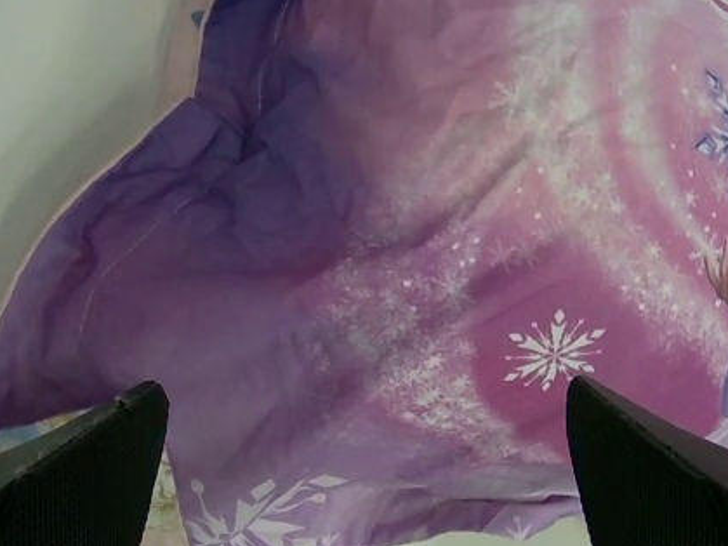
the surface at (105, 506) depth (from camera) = 11.2 cm
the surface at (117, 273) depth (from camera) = 29.6 cm
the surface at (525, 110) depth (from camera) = 27.2 cm
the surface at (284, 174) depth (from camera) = 29.2 cm
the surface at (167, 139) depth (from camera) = 32.2 cm
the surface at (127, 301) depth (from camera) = 29.3 cm
